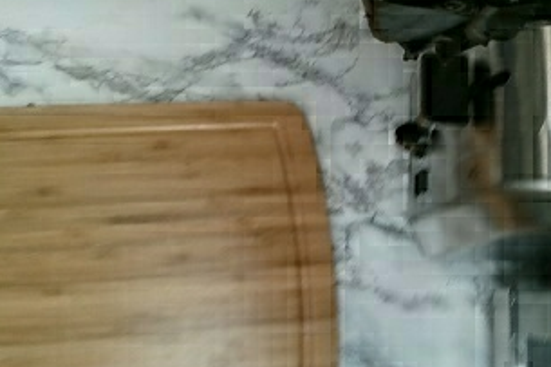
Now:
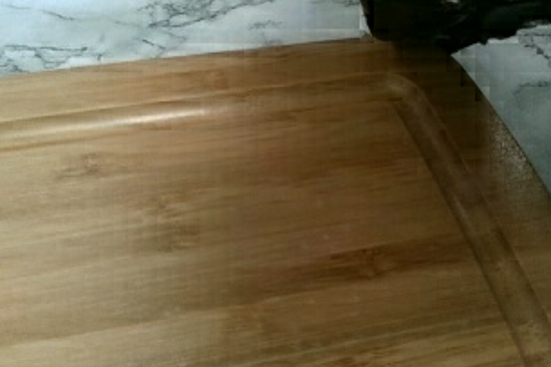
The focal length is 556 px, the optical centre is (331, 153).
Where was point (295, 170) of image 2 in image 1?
[234, 153]
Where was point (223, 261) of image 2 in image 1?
[206, 182]
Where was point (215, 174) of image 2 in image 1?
[206, 152]
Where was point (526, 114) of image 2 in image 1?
[334, 132]
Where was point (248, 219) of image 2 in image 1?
[216, 169]
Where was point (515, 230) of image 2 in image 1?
[304, 184]
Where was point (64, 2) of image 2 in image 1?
[147, 52]
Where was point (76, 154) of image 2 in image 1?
[159, 138]
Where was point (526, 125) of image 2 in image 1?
[332, 137]
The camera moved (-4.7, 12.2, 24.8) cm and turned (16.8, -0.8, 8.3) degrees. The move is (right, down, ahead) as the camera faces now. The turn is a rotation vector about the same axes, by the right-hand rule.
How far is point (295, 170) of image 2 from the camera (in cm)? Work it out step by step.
In image 1: (234, 153)
Lens distortion: small
Corrected for the turn = (234, 153) rotated by (-16.8, 0.8, -8.3) degrees = (251, 335)
Disparity in y = 335 - 170 = 165 px
Pixels from centre = 335 - 153 = 182 px
Depth = (focal length * move down - pixels from centre * move ahead) / disparity = (556 * 12.2 - 182 * 24.8) / 165 = (6783.2 - 4513.6) / 165 = 2269.6 / 165 = 13.8 cm
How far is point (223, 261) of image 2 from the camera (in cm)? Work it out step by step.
In image 1: (206, 182)
Lens distortion: small
Corrected for the turn = (206, 182) rotated by (-16.8, 0.8, -8.3) degrees = (224, 371)
Disparity in y = 371 - 261 = 110 px
Pixels from centre = 371 - 153 = 218 px
Depth = (focal length * move down - pixels from centre * move ahead) / disparity = (556 * 12.2 - 218 * 24.8) / 110 = (6783.2 - 5406.4) / 110 = 1376.8 / 110 = 12.5 cm
